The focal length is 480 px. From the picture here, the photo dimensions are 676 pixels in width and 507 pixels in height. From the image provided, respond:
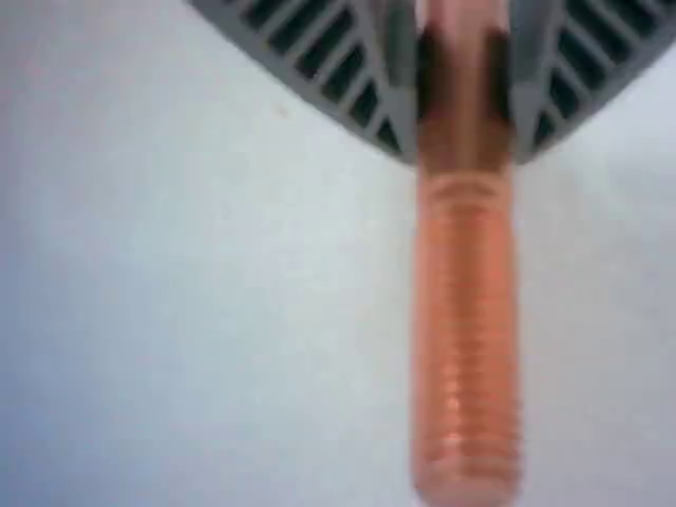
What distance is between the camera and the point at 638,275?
13.5 centimetres

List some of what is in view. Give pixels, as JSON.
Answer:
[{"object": "copper bolt", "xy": [465, 350]}]

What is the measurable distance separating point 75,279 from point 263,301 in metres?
0.058

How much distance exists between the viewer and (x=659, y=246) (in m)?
0.129

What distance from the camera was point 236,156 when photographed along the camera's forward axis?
0.400 feet

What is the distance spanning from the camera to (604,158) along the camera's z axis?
0.117 metres

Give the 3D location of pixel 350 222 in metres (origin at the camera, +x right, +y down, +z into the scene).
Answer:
(0.006, -0.007, 0.131)

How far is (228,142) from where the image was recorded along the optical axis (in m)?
0.120

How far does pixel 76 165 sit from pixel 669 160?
0.148m

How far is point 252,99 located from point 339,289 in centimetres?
6.1

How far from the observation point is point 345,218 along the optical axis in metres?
0.130

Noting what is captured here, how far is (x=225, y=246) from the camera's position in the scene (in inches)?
5.44

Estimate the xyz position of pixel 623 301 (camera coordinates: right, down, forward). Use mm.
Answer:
(87, 16, 141)

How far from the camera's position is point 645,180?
119 mm

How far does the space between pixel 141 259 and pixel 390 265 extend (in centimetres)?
7.3
